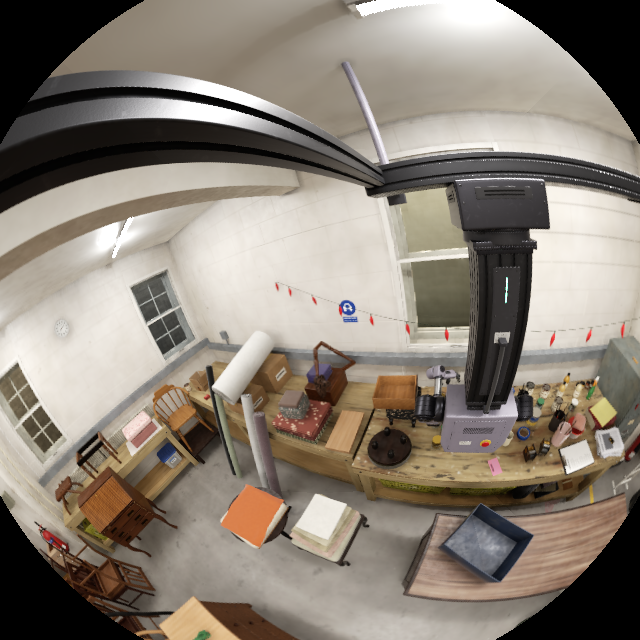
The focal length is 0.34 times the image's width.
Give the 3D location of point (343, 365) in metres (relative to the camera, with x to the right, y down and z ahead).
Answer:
(0.245, 0.474, 2.247)

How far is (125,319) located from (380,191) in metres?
3.362

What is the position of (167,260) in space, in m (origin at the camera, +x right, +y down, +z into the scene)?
(-2.390, -0.933, 2.785)

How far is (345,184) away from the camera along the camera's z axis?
4.587ft

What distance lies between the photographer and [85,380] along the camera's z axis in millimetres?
1595

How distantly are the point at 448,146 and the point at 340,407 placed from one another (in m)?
2.235

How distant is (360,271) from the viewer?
1689 millimetres

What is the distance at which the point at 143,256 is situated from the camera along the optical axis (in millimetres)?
2420

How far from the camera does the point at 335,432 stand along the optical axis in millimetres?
1596

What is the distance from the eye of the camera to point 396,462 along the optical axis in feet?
3.846

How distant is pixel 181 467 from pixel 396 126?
14.270ft

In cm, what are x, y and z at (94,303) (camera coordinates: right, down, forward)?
(-296.2, -21.7, 179.0)

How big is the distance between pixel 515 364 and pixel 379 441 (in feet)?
3.894

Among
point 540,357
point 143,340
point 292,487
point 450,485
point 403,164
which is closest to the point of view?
point 403,164

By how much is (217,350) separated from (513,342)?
3.771 metres

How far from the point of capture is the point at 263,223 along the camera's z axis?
1870 mm

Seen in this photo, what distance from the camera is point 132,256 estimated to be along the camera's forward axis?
226.3cm

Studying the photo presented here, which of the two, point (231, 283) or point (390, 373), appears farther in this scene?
point (231, 283)

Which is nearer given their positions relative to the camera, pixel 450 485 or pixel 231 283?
pixel 450 485

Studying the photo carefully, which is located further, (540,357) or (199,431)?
(199,431)

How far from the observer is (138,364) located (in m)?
2.350

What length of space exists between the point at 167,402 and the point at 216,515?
6.093ft

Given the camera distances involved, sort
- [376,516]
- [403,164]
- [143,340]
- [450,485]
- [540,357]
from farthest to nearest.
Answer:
[143,340] → [376,516] → [540,357] → [450,485] → [403,164]
